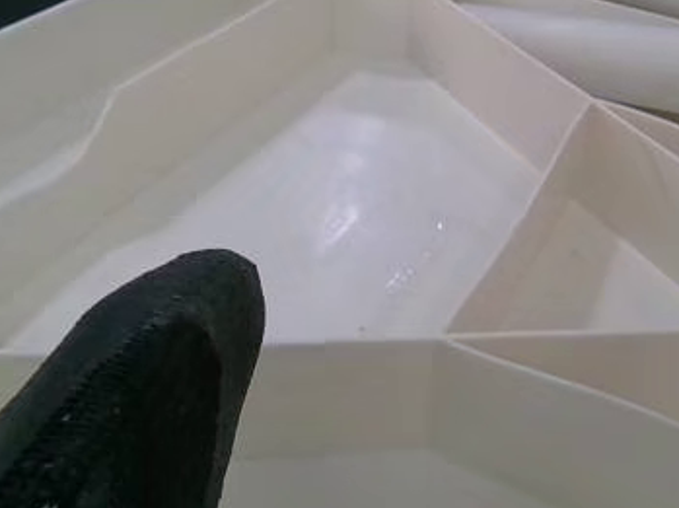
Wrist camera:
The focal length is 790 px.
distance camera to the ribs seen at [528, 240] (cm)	21
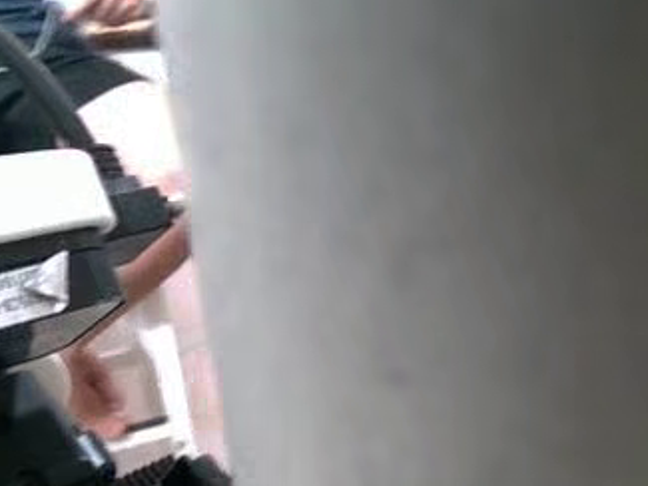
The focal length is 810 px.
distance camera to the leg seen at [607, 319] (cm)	4
